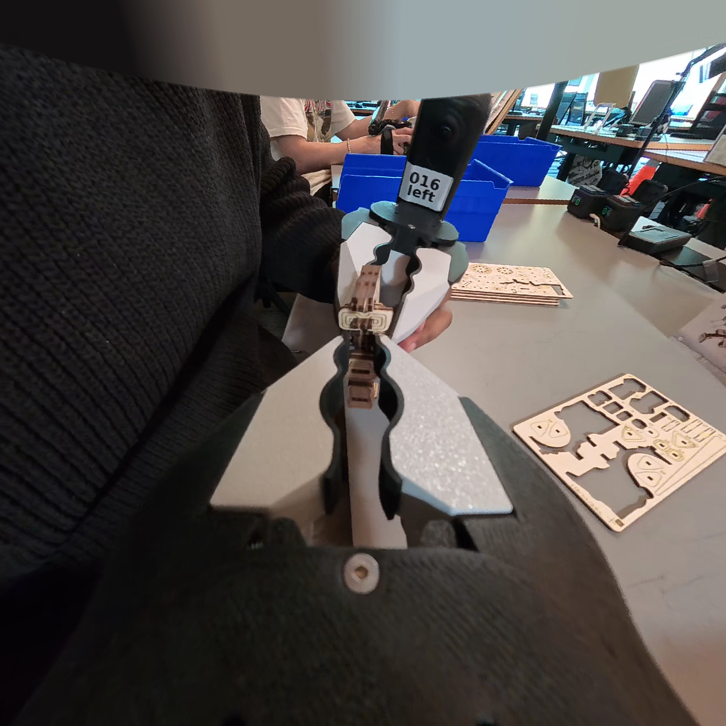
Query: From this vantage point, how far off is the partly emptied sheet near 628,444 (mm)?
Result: 251
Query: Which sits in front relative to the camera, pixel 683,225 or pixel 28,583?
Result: pixel 28,583
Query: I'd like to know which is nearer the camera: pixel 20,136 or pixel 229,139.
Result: pixel 20,136
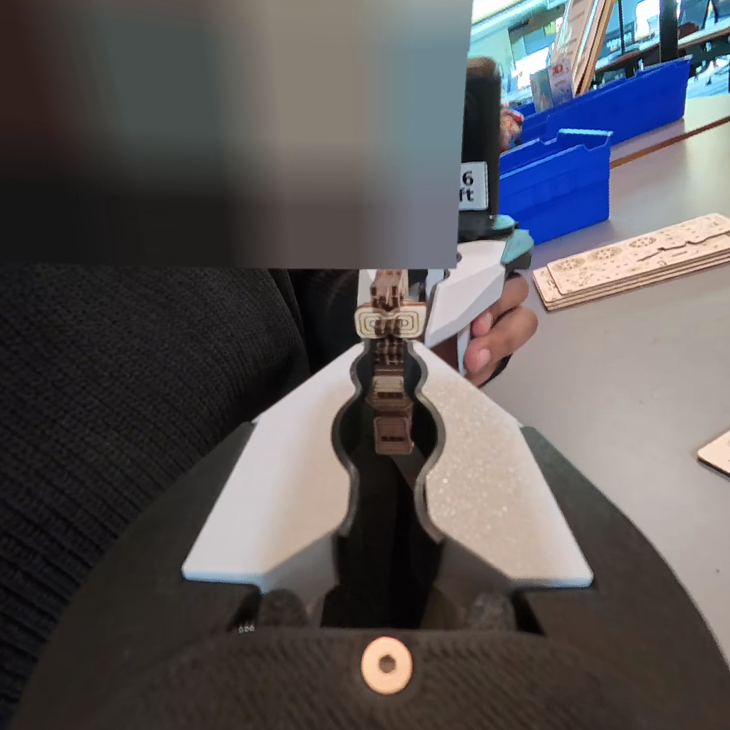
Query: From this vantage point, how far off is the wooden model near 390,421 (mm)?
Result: 148
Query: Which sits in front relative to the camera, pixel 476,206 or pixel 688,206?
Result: pixel 476,206
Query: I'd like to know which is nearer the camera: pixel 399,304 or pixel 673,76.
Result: pixel 399,304
